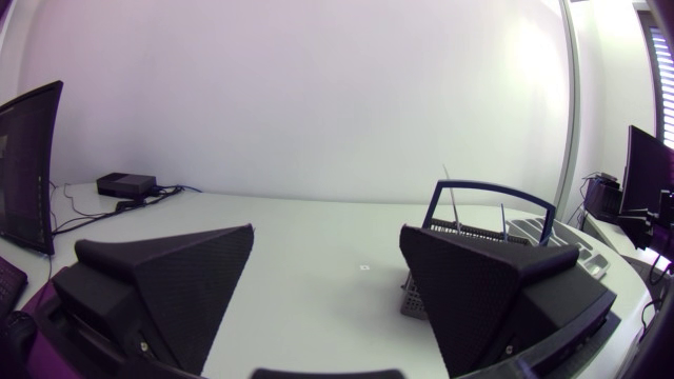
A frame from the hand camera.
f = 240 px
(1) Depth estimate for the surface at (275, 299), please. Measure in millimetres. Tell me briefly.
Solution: It's about 337 millimetres away.
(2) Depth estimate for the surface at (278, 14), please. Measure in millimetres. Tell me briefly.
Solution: It's about 651 millimetres away.
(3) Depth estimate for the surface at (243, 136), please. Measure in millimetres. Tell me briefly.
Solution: It's about 743 millimetres away.
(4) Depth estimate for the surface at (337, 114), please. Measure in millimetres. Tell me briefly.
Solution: It's about 751 millimetres away.
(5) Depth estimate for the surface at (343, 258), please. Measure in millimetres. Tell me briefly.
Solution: It's about 476 millimetres away.
